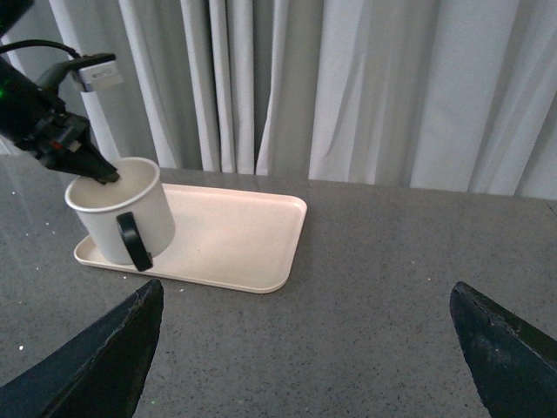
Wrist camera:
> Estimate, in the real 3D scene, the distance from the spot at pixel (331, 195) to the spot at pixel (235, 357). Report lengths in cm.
36 centimetres.
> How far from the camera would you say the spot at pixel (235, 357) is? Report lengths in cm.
35 centimetres.
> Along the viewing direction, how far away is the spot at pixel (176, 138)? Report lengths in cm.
71 centimetres.
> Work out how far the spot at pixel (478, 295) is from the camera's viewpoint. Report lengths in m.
0.09 metres.
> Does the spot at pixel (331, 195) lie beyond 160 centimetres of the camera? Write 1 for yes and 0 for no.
0
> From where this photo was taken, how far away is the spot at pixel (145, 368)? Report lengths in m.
0.09 metres.
